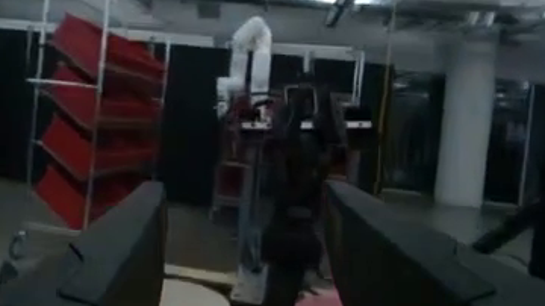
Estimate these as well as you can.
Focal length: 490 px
[request] Estimate the real-world distance between the surface at (62, 90) and the surface at (306, 215).
[reply] 2.49 m
[request] Who is nearer to the camera, the surface at (306, 215) or the surface at (61, 3)?
[reply] the surface at (306, 215)
[request] Tell me how far into the scene the surface at (76, 34) sits, measured from the camera.
[reply] 2.88 m
[request] Determine whether the surface at (433, 238) is positioned at a distance of less than 0.2 m from the camera. True or false?
[reply] true
